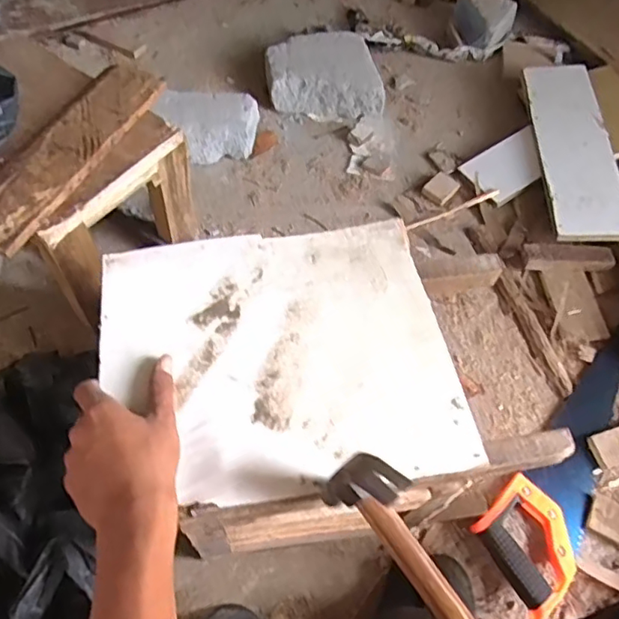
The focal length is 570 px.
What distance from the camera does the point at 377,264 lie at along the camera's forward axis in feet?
1.863

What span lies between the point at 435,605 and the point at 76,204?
547 mm

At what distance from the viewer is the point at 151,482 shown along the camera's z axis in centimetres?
40.4

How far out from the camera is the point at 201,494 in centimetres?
44.4

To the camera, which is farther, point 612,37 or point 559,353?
point 612,37

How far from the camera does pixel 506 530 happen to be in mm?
689

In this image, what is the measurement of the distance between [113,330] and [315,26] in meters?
0.944

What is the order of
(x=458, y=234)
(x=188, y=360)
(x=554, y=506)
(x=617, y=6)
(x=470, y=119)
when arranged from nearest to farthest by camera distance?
(x=188, y=360) → (x=554, y=506) → (x=458, y=234) → (x=470, y=119) → (x=617, y=6)

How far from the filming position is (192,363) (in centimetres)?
50.8

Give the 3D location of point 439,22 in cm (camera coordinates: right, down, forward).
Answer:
(27.6, -60.8, 121.2)

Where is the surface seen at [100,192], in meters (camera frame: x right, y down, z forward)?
(-0.244, -0.136, 0.668)

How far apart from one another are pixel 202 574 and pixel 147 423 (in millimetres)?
302

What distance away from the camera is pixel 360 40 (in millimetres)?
1114

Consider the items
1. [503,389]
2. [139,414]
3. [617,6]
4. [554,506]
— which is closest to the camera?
[139,414]

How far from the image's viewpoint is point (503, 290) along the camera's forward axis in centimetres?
88.7

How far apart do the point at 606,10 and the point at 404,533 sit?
1.282 meters

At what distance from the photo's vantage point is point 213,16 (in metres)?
1.228

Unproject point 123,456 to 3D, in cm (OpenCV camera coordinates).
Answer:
(-13.4, 10.6, 41.3)

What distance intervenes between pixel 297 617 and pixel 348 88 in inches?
33.54

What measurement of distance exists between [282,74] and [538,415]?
2.375ft

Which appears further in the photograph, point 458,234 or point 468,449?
point 458,234

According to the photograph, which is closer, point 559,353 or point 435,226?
point 559,353

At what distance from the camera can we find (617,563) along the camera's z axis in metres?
0.699
